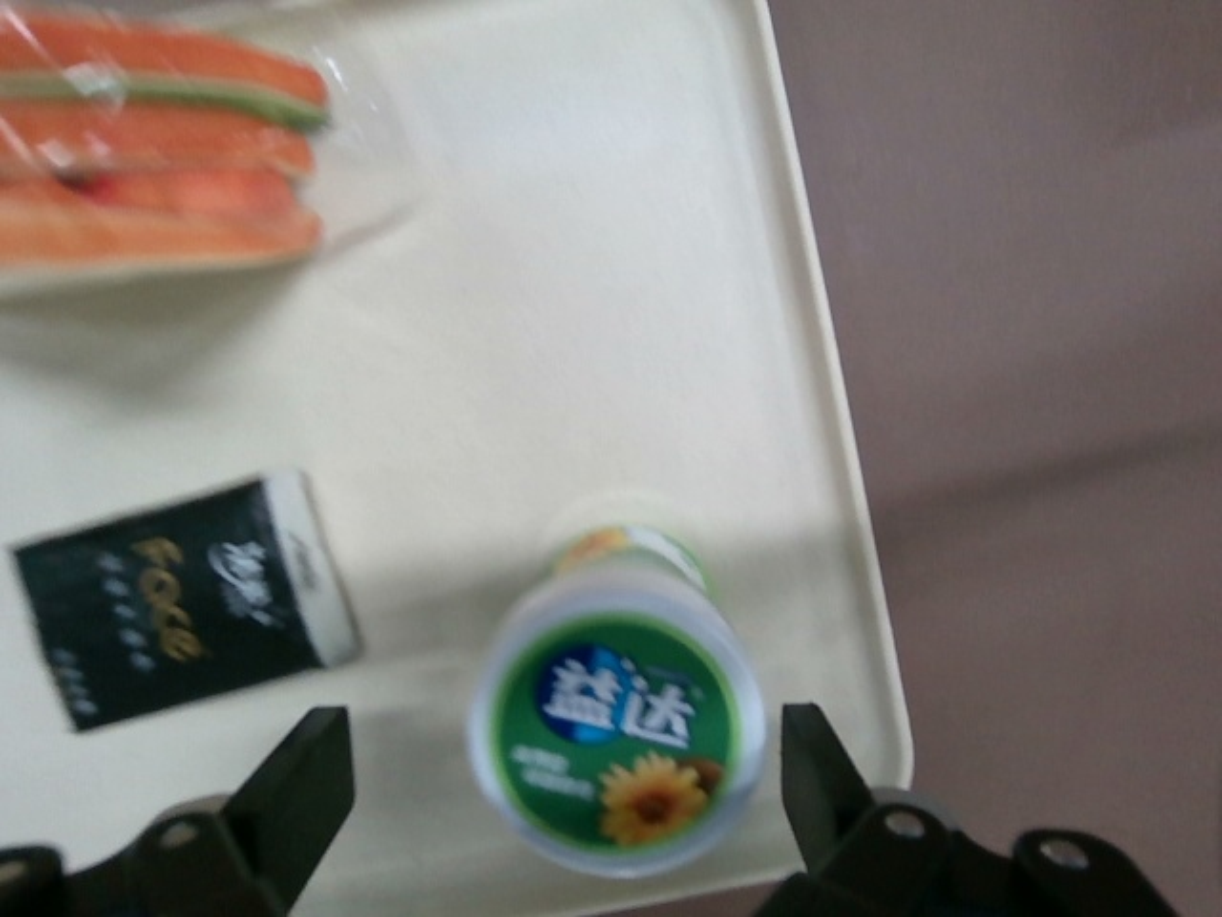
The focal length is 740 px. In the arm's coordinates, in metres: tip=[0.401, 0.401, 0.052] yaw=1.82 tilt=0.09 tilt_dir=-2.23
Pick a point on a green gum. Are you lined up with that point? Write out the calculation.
Green gum: pixel (615, 717)
Going straight down, the gripper lands at: (573, 712)
Gap right in the picture ~ 0.010 m
Gap up in the picture ~ 0.009 m
Picture right, in the arm's axes = (cos(yaw), sin(yaw)) = (cos(1.82), sin(1.82)) = (-0.247, 0.969)
Picture up, in the arm's axes = (-sin(yaw), cos(yaw)) = (-0.969, -0.247)
Move = gap right * picture right + gap up * picture up = 0.010 * (-0.247, 0.969) + 0.009 * (-0.969, -0.247) = (-0.011, 0.007) m
Target = tip + move = (0.401, 0.401) + (-0.011, 0.007) = (0.390, 0.408) m
Distance to move = sqrt((-0.011)**2 + 0.007**2) = 0.013 m
Lined up (within 0.02 m)? 0.013 < 0.02, so yes
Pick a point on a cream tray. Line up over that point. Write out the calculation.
Cream tray: pixel (631, 287)
Going straight down, the gripper lands at: (573, 712)
Gap right in the picture ~ 0.012 m
Gap up in the picture ~ 0.098 m
Picture right, in the arm's axes = (cos(yaw), sin(yaw)) = (cos(1.82), sin(1.82)) = (-0.247, 0.969)
Picture up, in the arm's axes = (-sin(yaw), cos(yaw)) = (-0.969, -0.247)
Move = gap right * picture right + gap up * picture up = 0.012 * (-0.247, 0.969) + 0.098 * (-0.969, -0.247) = (-0.098, -0.013) m
Target = tip + move = (0.401, 0.401) + (-0.098, -0.013) = (0.303, 0.388) m
Distance to move = sqrt((-0.098)**2 + (-0.013)**2) = 0.099 m
Lined up before moving (within 0.02 m)? 0.099 >= 0.02, so no
